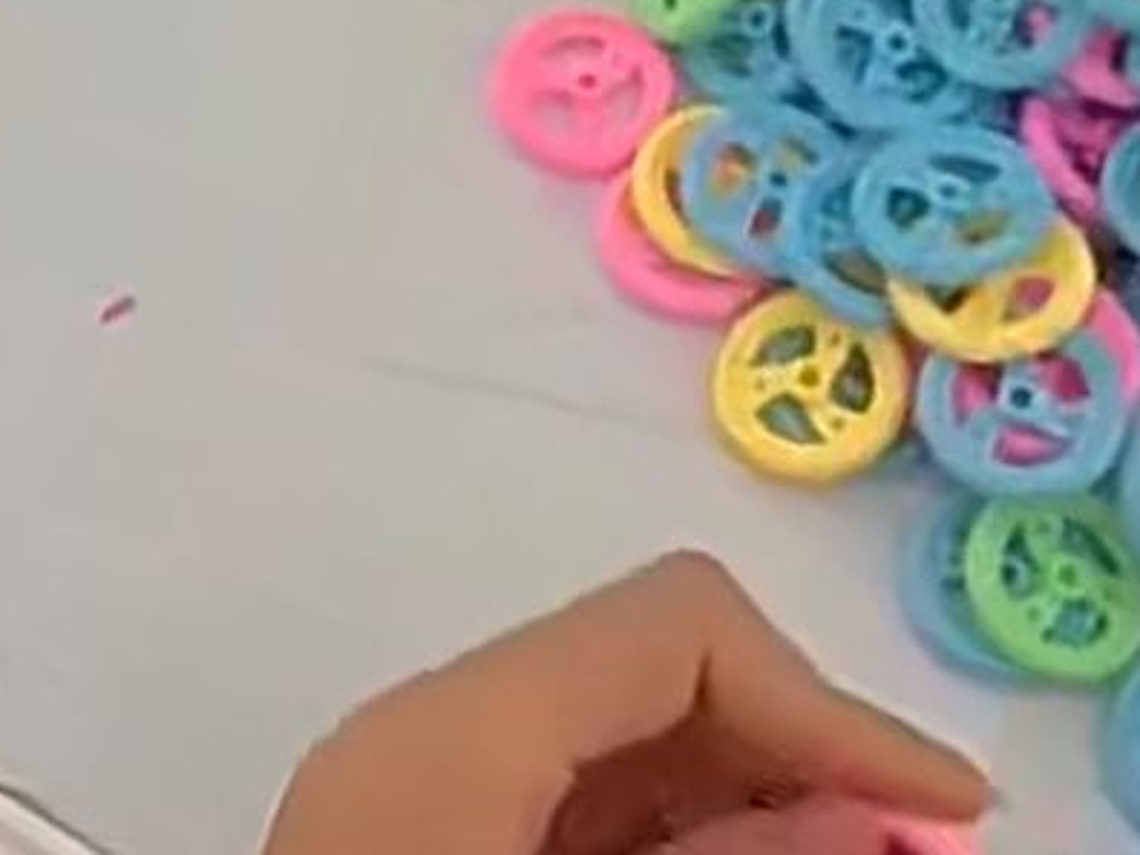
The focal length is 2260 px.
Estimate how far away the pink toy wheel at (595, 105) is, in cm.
38.2
